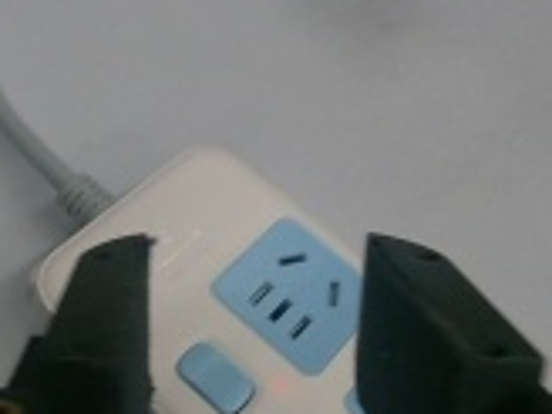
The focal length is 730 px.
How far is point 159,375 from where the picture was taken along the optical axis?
0.534 feet

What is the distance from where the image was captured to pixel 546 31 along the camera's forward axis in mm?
331

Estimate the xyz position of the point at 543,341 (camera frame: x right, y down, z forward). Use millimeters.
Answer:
(83, 42, 236)

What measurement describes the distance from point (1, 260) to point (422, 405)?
0.147 meters

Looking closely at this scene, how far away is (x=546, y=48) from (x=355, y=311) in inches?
7.43

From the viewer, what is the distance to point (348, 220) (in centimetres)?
24.2

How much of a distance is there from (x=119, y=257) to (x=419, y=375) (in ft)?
0.141

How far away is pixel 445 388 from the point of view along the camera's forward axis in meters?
0.079

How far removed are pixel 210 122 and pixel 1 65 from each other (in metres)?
0.072

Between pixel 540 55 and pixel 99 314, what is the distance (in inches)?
11.04

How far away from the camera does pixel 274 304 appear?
0.182m

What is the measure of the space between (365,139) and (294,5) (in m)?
0.068

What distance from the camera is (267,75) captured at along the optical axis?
0.269 metres

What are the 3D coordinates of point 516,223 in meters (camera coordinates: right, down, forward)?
(0.082, 0.006, 0.262)

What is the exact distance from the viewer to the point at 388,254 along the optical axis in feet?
0.324

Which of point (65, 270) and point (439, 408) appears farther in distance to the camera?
point (65, 270)

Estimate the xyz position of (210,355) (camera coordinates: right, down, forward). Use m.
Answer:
(-0.016, 0.034, 0.168)

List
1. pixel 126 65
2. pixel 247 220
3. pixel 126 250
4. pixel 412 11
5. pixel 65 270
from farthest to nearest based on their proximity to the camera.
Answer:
pixel 412 11, pixel 126 65, pixel 247 220, pixel 65 270, pixel 126 250

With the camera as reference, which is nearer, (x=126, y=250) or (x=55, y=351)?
(x=55, y=351)

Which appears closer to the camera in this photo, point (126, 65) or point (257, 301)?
point (257, 301)

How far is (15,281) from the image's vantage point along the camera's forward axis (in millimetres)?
195

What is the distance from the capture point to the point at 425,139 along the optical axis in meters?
0.274

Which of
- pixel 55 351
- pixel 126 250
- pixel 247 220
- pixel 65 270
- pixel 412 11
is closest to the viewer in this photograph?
pixel 55 351
